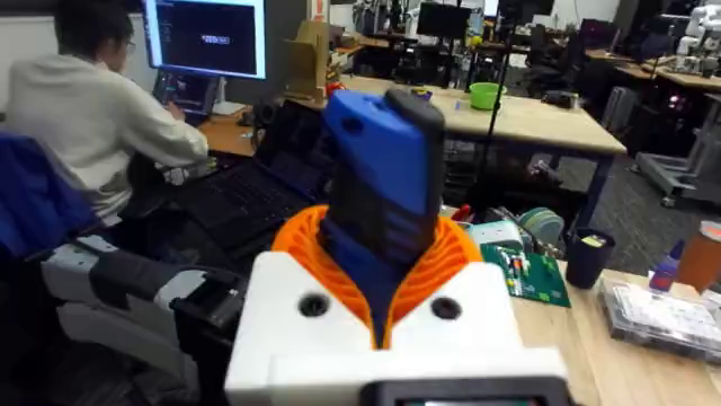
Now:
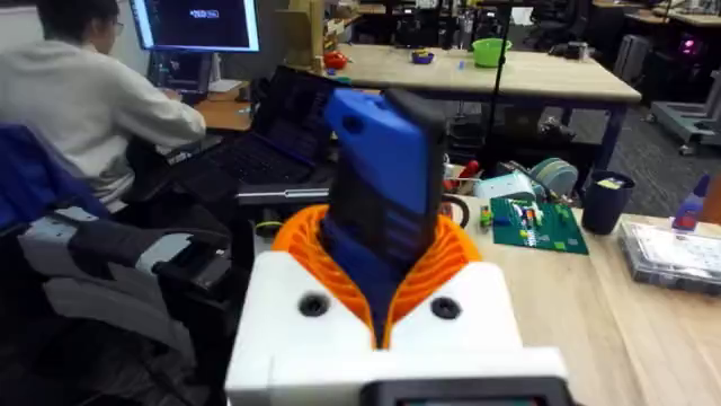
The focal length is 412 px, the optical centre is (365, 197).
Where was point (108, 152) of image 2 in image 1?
[110, 167]
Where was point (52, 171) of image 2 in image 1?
[55, 185]
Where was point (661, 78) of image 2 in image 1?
[647, 131]
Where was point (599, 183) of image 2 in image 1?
[583, 240]
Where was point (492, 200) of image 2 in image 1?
[482, 245]
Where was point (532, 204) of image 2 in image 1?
[519, 254]
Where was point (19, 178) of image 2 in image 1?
[22, 189]
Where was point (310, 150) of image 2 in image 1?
[312, 185]
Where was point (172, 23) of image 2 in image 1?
[183, 45]
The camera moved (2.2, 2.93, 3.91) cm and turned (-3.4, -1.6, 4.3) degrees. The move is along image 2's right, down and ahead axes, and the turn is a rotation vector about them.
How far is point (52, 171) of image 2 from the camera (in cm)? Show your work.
Same point in image 1: (55, 185)
Lens distortion: small
Corrected for the turn = (55, 185) rotated by (3.4, 1.6, -4.3) degrees = (71, 183)
Disparity in x = 71 - 52 = 19 px
Pixels from centre = 71 - 365 = -294 px
Depth = (focal length · move right - pixels from centre · move ahead) / disparity = (412 · 2.2 - (-294) · 3.91) / 19 = (906.4 - (-1149.54)) / 19 = 2055.94 / 19 = 108.2 cm
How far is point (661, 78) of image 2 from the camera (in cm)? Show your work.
Same point in image 1: (647, 131)
Lens distortion: small
Corrected for the turn = (647, 131) rotated by (3.4, 1.6, -4.3) degrees = (661, 82)
Disparity in y = 82 - 78 = 4 px, too small to triangulate
Estimated depth ≈ 433.6 cm
